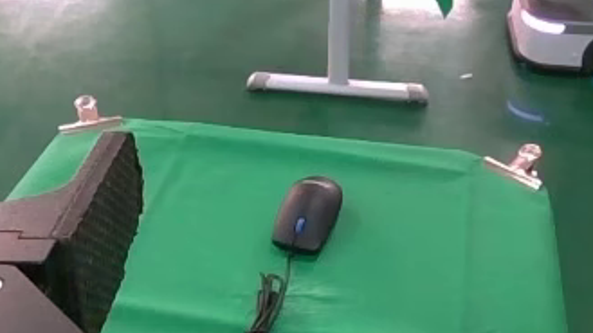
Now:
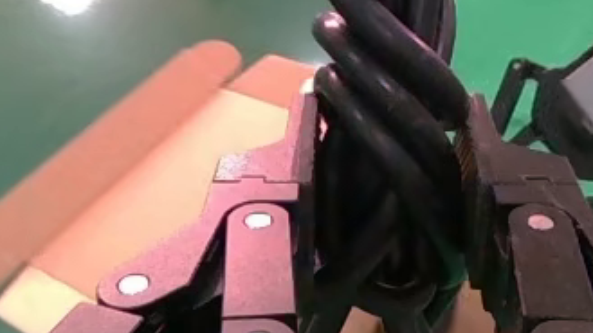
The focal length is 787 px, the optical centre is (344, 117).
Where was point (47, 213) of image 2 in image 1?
out of view
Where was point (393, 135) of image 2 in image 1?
moved
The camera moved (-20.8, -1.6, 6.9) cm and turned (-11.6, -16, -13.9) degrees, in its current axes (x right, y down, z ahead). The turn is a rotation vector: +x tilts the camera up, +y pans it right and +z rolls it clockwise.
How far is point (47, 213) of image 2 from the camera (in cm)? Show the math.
Match in image 1: out of view, so can't triangulate
Depth ≈ 59.7 cm
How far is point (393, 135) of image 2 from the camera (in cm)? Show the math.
Match in image 1: it moved, so can't triangulate
Depth ≈ 14.6 cm
